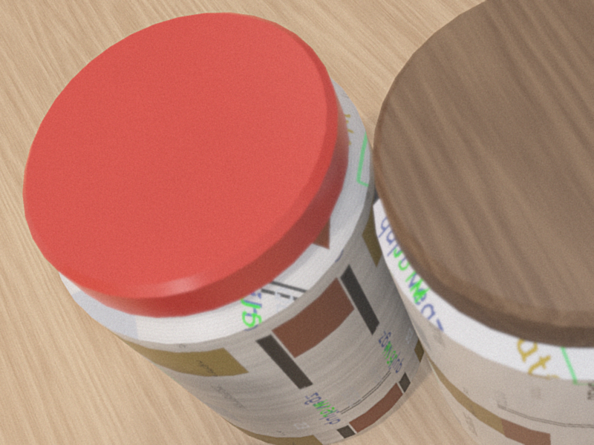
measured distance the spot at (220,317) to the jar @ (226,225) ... 2 centimetres
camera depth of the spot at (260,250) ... 17 centimetres
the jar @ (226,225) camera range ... 17 centimetres
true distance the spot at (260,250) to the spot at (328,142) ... 3 centimetres
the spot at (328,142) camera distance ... 17 centimetres
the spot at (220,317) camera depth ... 18 centimetres
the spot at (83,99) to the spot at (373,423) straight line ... 13 centimetres
